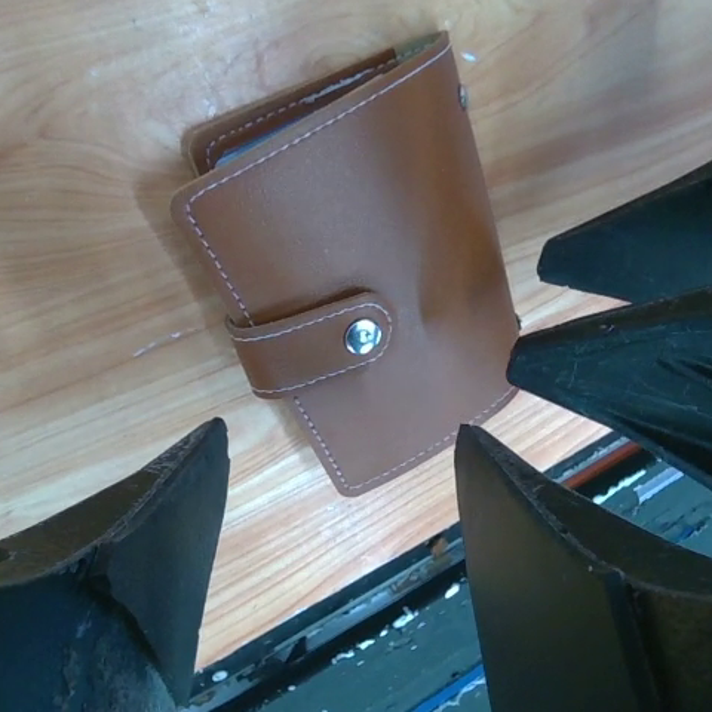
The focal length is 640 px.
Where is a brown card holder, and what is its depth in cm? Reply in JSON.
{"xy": [333, 214], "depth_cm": 15.2}
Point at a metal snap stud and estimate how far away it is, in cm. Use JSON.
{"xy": [364, 334], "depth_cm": 16.3}
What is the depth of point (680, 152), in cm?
22.2
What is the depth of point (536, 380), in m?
0.15
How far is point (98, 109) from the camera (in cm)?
13.5
